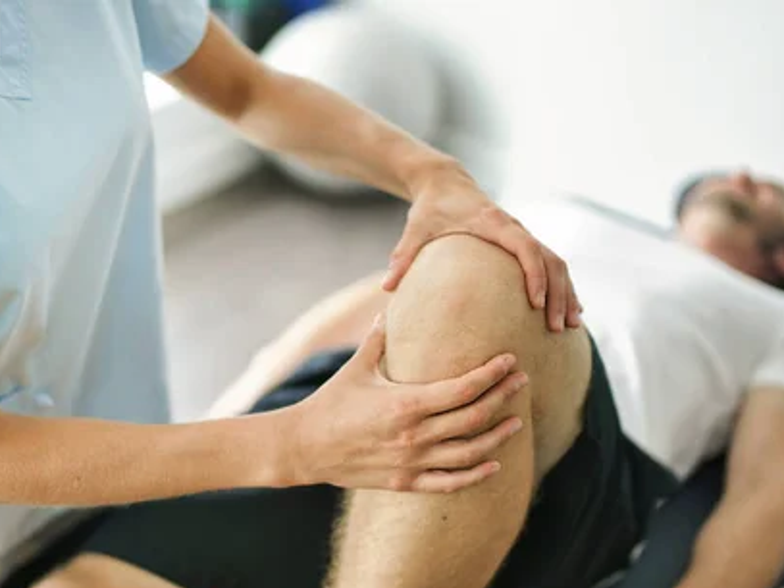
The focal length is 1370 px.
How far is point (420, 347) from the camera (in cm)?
100.7
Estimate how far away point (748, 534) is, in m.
1.276
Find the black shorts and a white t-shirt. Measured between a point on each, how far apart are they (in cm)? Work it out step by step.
Black shorts: pixel (303, 519), depth ≈ 121.2 cm
White t-shirt: pixel (686, 332), depth ≈ 143.0 cm
Offset across the image ≈ 43.4 cm
Depth offset = 143.0 - 121.2 = 21.8 cm
Total distance = √(offset across the image² + depth offset²) = √(43.4² + 21.8²) = 48.6 cm
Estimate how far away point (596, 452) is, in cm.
113.0
